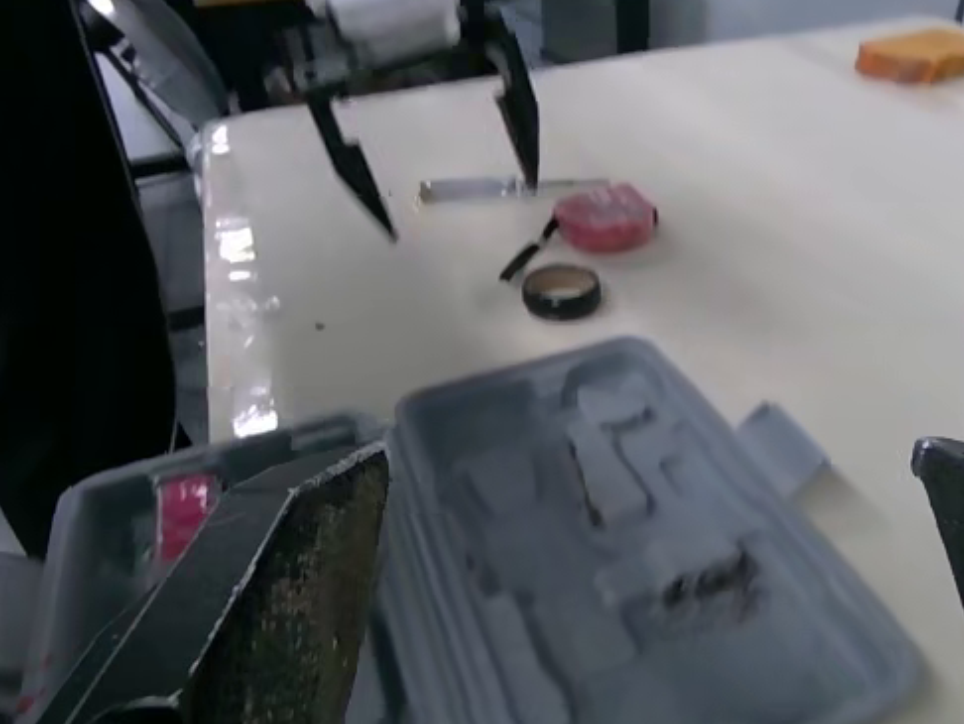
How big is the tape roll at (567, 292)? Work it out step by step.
Physical size ≈ 4.3 cm
Endpoints: (522, 292), (602, 292)
Apparent size = 602 − 522 = 80 px
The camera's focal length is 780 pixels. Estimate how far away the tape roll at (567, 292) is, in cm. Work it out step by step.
Distance from the camera = focal length × physical size / apparent size = 780 × 4.3 / 80 = 41.9 cm
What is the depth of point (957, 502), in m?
0.09
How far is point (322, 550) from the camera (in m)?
0.08
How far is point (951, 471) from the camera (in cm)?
9.5
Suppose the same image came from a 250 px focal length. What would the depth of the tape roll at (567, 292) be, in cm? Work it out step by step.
Distance from the camera = focal length × physical size / apparent size = 250 × 4.3 / 80 = 13.4 cm
